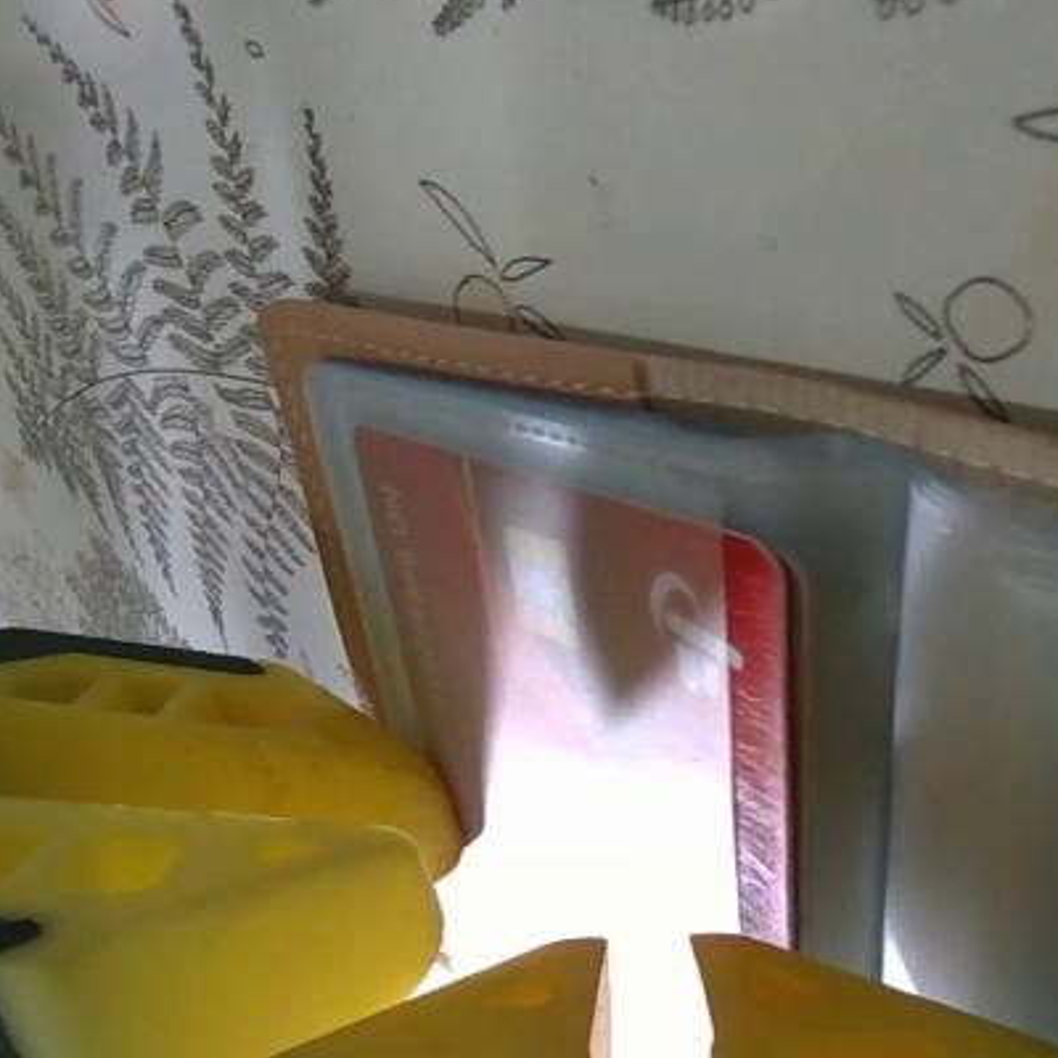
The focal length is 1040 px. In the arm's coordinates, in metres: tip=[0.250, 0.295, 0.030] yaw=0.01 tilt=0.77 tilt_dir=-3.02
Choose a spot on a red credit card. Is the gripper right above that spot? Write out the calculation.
Red credit card: pixel (591, 638)
Spot straight below the gripper: (751, 896)
Offset right in the picture ~ -0.021 m
Offset up in the picture ~ 0.022 m
Picture right, in the arm's axes = (cos(yaw), sin(yaw)) = (cos(0.01), sin(0.01)) = (1.000, 0.010)
Picture up, in the arm's axes = (-sin(yaw), cos(yaw)) = (-0.010, 1.000)
Move = offset right * picture right + offset up * picture up = -0.021 * (1.000, 0.010) + 0.022 * (-0.010, 1.000) = (-0.021, 0.022) m
Target = tip + move = (0.250, 0.295) + (-0.021, 0.022) = (0.229, 0.317) m
Distance to move = sqrt((-0.021)**2 + 0.022**2) = 0.030 m
Lined up (within 0.02 m)? 0.030 >= 0.02, so no
